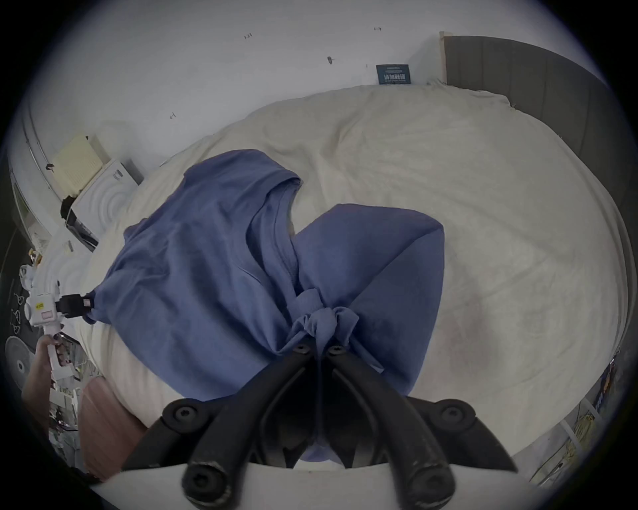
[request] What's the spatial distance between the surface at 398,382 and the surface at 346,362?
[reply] Approx. 4.8 centimeters
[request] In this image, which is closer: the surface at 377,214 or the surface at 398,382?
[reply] The surface at 398,382
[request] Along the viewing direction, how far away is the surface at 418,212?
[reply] Approx. 15.2 centimeters
